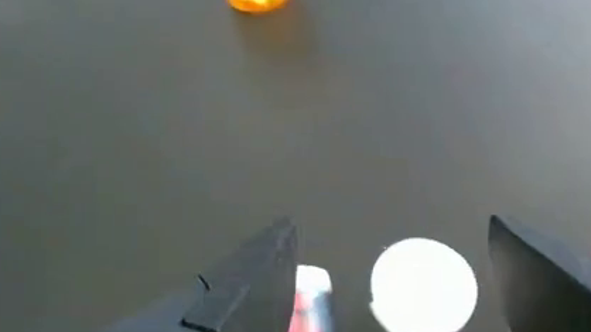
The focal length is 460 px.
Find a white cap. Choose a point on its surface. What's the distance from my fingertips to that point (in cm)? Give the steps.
Where the fingertips would meet: pixel (405, 241), depth: about 10.9 cm
White cap: pixel (423, 290), depth: about 12.4 cm
Forward = object depth - fingertip depth = 12.4 - 10.9 = 1.5 cm
Right of the fingertips: about 0.6 cm
Down from the fingertips: about 1.6 cm
Distance = sqrt(forward^2 + right^2 + down^2) = sqrt(1.5^2 + 0.6^2 + 1.6^2) = 2.3 cm
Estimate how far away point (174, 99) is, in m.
0.249
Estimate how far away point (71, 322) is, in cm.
18.6
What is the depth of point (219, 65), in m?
0.261
